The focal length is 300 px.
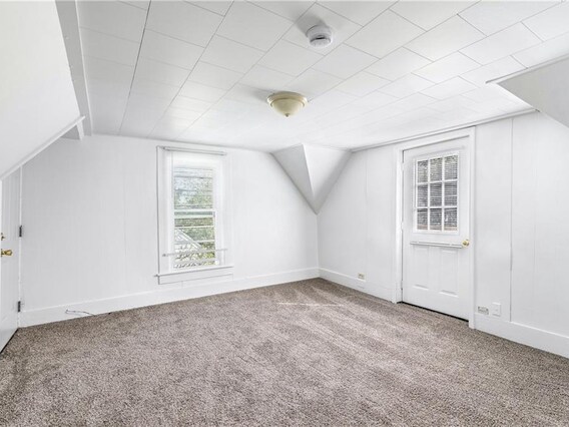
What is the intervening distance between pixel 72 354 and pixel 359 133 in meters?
3.62

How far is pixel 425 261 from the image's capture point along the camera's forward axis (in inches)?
148

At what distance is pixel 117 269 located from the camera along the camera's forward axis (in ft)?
12.7

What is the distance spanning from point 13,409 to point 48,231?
2075mm

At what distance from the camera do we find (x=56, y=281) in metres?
3.54

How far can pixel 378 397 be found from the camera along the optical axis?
6.50 ft

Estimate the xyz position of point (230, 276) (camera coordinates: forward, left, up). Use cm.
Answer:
(465, 80, -95)

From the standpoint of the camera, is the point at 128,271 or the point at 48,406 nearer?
the point at 48,406

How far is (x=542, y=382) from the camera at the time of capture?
210 centimetres

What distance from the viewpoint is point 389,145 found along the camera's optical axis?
411cm

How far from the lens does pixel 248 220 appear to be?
4.82 meters

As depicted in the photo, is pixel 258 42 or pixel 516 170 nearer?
pixel 258 42

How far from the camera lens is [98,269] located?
3.77m

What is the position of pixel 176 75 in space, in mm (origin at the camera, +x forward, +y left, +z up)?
(2140, 738, 952)

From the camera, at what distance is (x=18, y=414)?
1.94m

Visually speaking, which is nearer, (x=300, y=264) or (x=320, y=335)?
(x=320, y=335)

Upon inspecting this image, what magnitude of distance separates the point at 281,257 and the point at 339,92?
3.23 m

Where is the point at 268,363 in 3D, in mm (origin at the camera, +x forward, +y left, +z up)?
(2478, 120, -1215)

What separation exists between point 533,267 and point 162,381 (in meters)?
3.26

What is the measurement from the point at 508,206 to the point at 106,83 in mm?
3622

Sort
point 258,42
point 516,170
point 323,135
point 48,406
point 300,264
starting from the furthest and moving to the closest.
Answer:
point 300,264
point 323,135
point 516,170
point 48,406
point 258,42

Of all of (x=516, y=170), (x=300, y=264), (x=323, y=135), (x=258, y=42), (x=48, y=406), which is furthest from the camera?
(x=300, y=264)

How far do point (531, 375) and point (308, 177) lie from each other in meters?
3.41
